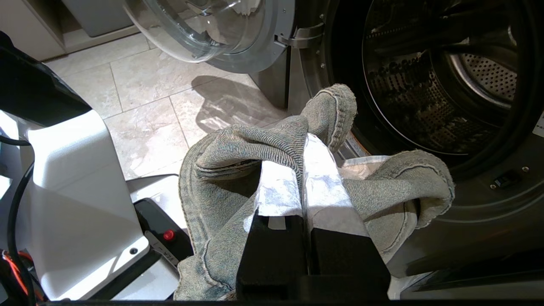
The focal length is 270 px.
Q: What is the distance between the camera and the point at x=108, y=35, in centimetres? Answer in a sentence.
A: Along the camera's viewing axis, the point at x=108, y=35 is 141.3 cm out.
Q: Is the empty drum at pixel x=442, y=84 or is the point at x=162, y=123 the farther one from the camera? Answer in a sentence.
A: Checking the empty drum at pixel x=442, y=84 against the point at x=162, y=123, the farther from the camera turns out to be the point at x=162, y=123.
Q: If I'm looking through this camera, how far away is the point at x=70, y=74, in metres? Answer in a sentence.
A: In camera coordinates, the point at x=70, y=74 has a depth of 1.342 m.
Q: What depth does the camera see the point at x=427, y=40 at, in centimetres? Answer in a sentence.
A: The distance from the camera to the point at x=427, y=40 is 84.2 cm.
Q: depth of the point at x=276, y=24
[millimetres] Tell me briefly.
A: The point at x=276, y=24 sits 645 mm from the camera.
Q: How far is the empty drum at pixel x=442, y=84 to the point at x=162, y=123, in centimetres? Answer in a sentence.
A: The segment joining the empty drum at pixel x=442, y=84 and the point at x=162, y=123 has a length of 107.7 cm.
